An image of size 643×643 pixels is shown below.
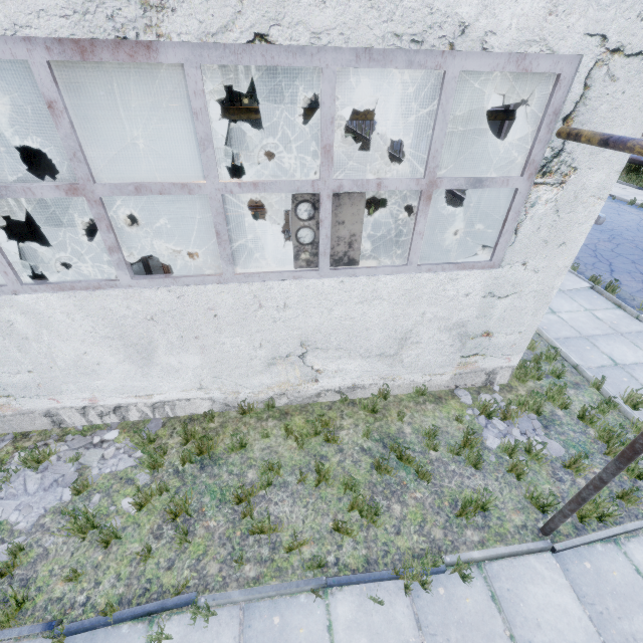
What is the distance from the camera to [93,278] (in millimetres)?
4223

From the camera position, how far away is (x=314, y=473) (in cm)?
506

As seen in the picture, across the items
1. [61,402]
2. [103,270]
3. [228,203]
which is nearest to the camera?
[61,402]

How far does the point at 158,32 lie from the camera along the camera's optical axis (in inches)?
111

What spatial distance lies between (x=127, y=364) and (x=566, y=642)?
6584mm

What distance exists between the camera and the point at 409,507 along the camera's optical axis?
184 inches

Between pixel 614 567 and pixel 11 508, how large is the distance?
821 cm

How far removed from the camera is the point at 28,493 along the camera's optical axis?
472cm

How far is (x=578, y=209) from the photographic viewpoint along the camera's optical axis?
443 centimetres

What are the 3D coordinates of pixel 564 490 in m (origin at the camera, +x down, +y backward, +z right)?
(2.59, -4.92, 3.71)

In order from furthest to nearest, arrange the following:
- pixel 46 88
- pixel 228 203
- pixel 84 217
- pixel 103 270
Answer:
pixel 228 203 > pixel 103 270 > pixel 84 217 > pixel 46 88

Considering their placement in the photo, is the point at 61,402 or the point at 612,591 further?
the point at 61,402

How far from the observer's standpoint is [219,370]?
533cm

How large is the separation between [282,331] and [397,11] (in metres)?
3.86

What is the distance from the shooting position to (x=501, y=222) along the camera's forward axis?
4.53 meters

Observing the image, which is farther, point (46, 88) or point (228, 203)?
point (228, 203)

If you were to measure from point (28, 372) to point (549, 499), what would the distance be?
26.3 ft

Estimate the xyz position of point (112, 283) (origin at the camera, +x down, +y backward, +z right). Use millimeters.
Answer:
(-493, -4203, -2739)

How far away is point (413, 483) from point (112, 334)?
16.5ft

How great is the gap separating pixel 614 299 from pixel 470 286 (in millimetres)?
7221

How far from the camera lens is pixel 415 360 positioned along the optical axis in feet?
19.1

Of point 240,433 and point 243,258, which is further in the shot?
point 243,258

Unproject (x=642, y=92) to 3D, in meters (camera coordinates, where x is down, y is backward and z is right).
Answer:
(-2.60, -3.65, 3.64)
